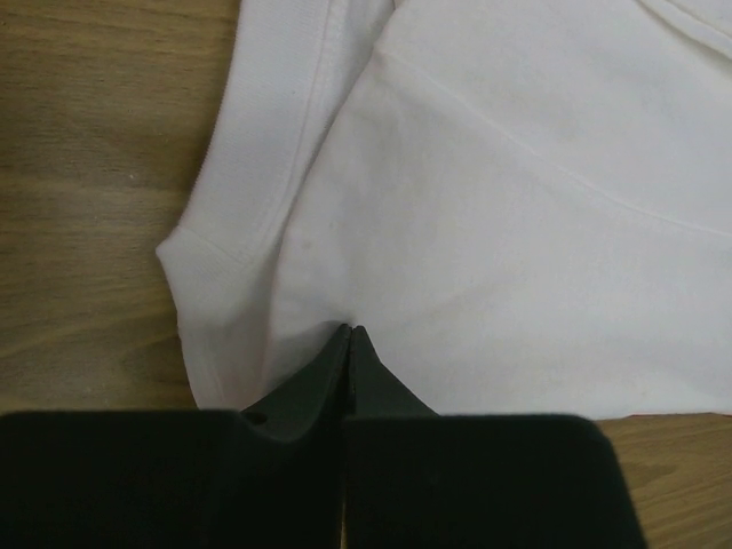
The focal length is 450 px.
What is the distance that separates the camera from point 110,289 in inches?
5.05

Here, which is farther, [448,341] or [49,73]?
[448,341]

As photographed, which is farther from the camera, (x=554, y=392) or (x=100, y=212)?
(x=554, y=392)

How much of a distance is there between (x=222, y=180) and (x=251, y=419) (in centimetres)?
8.2

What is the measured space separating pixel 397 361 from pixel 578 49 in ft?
0.42

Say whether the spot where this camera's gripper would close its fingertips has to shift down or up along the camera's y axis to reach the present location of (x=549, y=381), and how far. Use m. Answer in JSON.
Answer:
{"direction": "down", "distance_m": 0.023}

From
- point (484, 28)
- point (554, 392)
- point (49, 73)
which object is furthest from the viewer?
point (554, 392)

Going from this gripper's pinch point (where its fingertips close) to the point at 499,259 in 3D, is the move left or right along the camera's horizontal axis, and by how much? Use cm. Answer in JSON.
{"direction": "right", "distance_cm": 5.4}

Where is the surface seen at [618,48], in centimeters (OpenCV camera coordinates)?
(9.0, -8.4, 16.0)

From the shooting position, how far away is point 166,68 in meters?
0.12

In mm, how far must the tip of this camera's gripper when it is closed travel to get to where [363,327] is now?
7

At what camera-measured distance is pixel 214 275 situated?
5.38 inches

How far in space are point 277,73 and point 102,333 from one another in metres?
0.09

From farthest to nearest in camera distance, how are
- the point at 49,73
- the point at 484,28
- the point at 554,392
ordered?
1. the point at 554,392
2. the point at 484,28
3. the point at 49,73

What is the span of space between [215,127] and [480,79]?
87mm

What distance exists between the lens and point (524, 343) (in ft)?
0.58

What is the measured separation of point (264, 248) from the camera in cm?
14.2

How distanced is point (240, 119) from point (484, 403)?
13.6 cm

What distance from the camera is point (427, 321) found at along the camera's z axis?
16.2 cm

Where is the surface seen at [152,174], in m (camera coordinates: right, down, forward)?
(-0.061, -0.030, 0.126)

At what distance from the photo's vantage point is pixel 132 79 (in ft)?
0.39

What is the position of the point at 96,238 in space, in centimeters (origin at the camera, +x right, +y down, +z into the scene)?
(-7.6, -1.2, 12.5)

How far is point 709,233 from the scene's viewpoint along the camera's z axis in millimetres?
193

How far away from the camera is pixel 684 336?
199mm

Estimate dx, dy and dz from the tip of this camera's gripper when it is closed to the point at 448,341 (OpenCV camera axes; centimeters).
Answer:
(3.6, 0.4, 1.8)

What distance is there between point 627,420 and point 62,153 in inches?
9.59

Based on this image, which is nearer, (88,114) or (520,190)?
(88,114)
